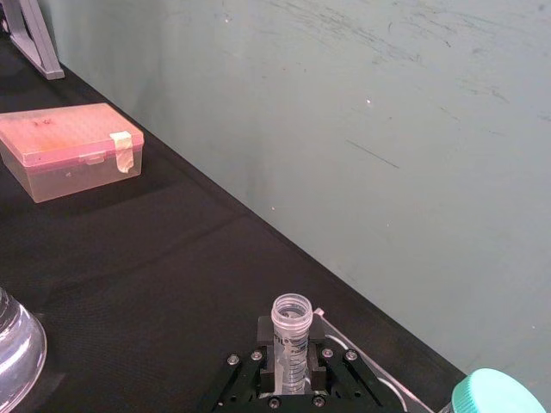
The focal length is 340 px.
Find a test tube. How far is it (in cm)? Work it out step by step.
Location: (291, 310)
Opposite edges: (274, 343), (307, 343)
Apparent size = 307 - 274 = 33 px
Real size: about 1.4 cm
Distance = focal length * real size / apparent size = 340 * 1.4 / 33 = 14.4 cm
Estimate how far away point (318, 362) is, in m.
0.137
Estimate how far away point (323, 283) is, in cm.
34.1
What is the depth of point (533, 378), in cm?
61.7
